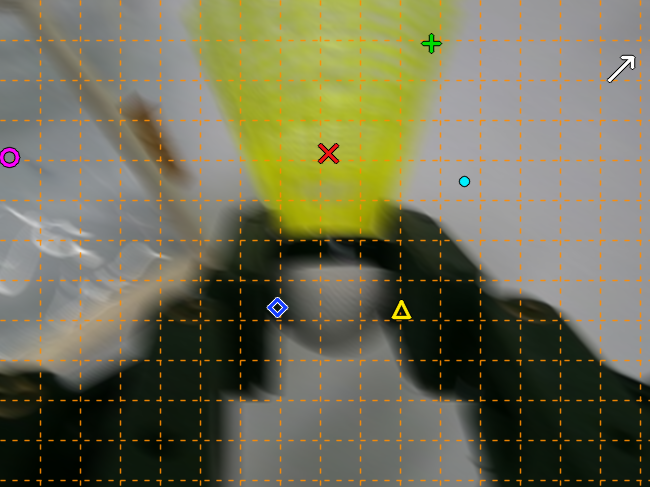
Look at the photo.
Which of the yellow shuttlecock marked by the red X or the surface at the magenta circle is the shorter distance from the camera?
yellow shuttlecock marked by the red X
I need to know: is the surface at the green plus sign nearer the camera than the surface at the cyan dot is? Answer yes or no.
Yes.
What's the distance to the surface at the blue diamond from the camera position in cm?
9.0
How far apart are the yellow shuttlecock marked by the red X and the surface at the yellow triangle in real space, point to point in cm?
3.4
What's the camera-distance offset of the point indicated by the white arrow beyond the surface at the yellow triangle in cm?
16.1
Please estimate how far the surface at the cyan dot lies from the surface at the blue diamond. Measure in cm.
12.9
